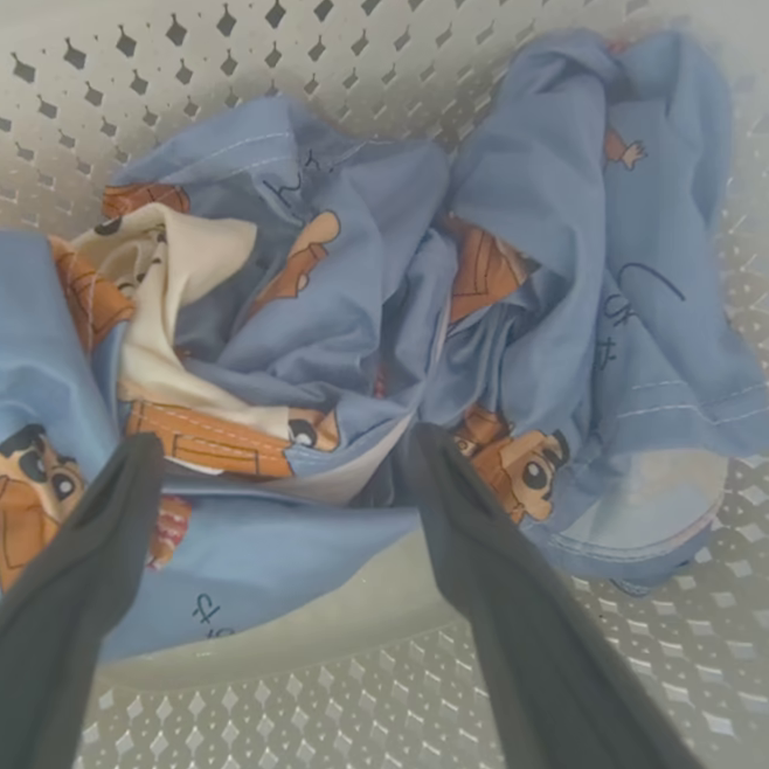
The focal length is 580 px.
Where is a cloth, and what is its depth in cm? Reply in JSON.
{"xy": [602, 380], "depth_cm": 16.2}
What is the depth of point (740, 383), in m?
0.156
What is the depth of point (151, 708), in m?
0.202
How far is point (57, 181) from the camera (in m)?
0.170
